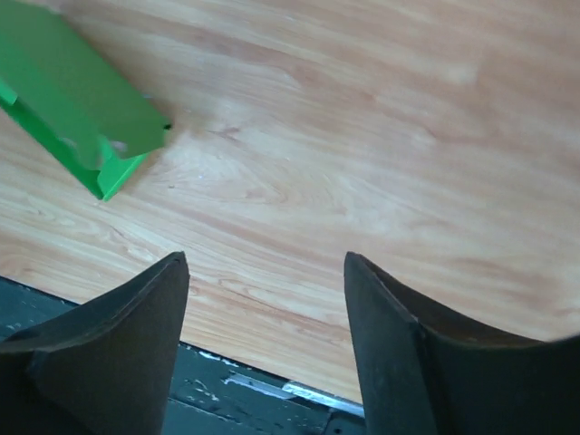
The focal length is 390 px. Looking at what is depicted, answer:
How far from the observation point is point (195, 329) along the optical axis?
0.361 m

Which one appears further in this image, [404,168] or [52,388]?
[404,168]

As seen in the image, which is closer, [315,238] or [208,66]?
[208,66]

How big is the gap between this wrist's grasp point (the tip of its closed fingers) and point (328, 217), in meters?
0.180

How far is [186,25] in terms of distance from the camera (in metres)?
0.290

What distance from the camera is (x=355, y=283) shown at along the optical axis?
128 millimetres

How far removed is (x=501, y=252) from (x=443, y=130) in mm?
109

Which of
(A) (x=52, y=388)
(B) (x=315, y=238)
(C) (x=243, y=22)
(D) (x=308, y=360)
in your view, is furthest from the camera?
(D) (x=308, y=360)

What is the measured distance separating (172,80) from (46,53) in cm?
9.3

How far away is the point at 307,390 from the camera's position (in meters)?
0.367

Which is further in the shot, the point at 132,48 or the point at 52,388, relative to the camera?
the point at 132,48

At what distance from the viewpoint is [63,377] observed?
0.193ft

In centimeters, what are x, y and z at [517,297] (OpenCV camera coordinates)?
(18.5, 6.5, 32.6)

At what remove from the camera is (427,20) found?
0.277 metres

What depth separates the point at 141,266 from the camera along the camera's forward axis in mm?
349

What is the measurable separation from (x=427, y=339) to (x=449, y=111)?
25.8 centimetres

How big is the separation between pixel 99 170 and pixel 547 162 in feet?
1.138

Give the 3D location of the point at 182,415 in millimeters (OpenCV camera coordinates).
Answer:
(-108, 199, 384)

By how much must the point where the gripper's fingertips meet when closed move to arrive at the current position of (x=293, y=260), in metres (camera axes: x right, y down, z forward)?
(0.018, 0.020, 0.186)

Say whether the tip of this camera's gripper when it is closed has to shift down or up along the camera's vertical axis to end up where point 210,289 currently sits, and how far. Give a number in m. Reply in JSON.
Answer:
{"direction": "down", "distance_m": 0.048}

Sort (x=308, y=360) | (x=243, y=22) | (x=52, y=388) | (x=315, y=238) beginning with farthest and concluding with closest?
(x=308, y=360)
(x=315, y=238)
(x=243, y=22)
(x=52, y=388)

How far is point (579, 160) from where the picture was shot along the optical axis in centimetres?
29.4

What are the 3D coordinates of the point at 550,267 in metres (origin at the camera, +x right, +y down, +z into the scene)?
(0.204, 0.040, 0.317)

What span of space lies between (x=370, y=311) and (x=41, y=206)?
343mm

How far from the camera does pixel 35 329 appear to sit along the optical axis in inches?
2.99

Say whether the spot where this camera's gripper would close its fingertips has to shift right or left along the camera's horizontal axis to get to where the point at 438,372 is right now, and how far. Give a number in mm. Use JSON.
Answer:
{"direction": "right", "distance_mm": 41}

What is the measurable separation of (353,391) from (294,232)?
0.163 m
